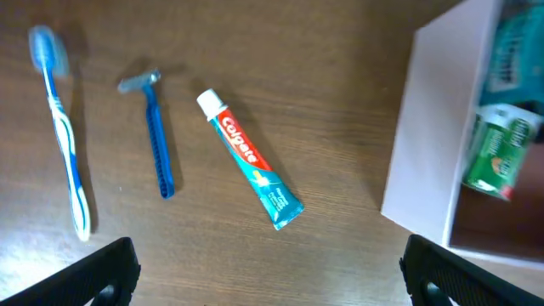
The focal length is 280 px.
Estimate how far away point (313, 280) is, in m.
0.280
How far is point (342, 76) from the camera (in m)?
0.271
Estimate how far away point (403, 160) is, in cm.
26.0
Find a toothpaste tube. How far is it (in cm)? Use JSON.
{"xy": [284, 207], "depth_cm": 26.3}
